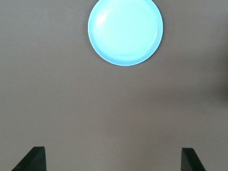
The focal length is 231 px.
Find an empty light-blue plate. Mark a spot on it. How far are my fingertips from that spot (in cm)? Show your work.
Where the fingertips would meet: pixel (113, 160), depth ≈ 16.4 cm
Empty light-blue plate: pixel (125, 27), depth ≈ 58.3 cm
Forward = object depth - fingertip depth = 58.3 - 16.4 = 41.9 cm
Right of the fingertips ≈ 0.5 cm
Down from the fingertips ≈ -17.9 cm
Distance = √(forward² + right² + down²) = √(41.9² + 0.5² + (-17.9)²) = 45.6 cm
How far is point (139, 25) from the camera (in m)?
0.58
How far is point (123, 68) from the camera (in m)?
0.61
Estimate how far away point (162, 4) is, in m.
0.58
